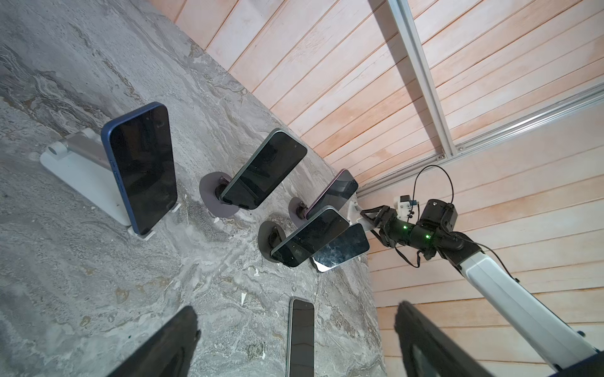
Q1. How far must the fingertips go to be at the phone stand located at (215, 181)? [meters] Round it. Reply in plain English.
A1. Straight-line range from the fingertips to the phone stand located at (215, 181): 0.34 m.

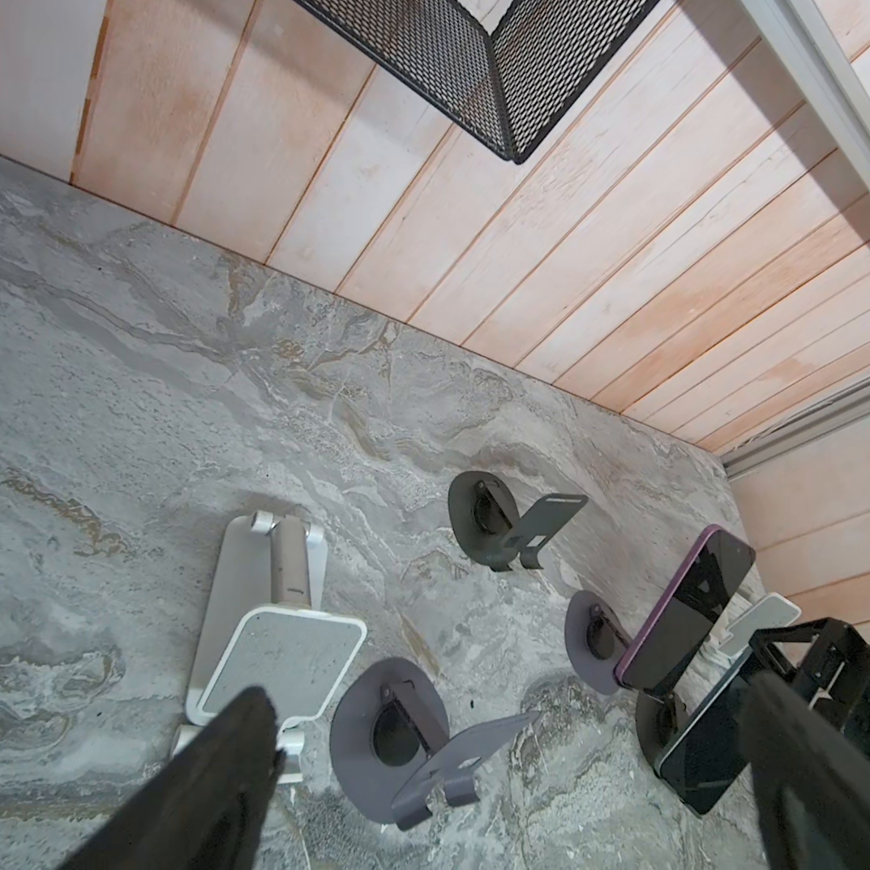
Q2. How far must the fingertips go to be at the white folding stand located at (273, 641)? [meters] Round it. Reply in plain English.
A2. Straight-line range from the fingertips to the white folding stand located at (273, 641): 0.22 m.

